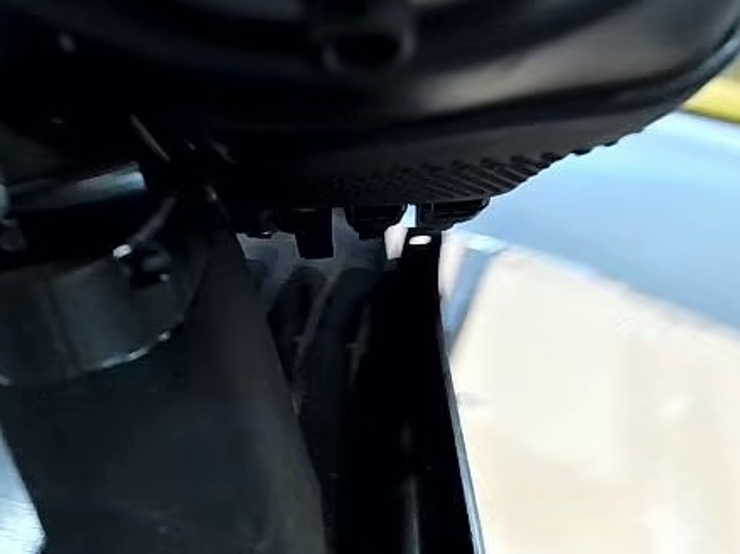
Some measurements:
How far is pixel <442, 69> from me, looking through this camera? Answer in a sentence.
From the viewpoint of this photo, pixel <442, 69> is 5.3 cm away.

camera to pixel <592, 42> distance pls
Tell me briefly.
The range from the camera to pixel <592, 42> is 5.3 cm.

Guess how far pixel <78, 39> is from the lens. Tell me briefly.
The image puts pixel <78, 39> at a depth of 4.8 cm.

Looking at this photo, what's the depth of pixel <518, 149>? Answer in a sentence.
The distance from the camera to pixel <518, 149> comes out to 6.5 cm.

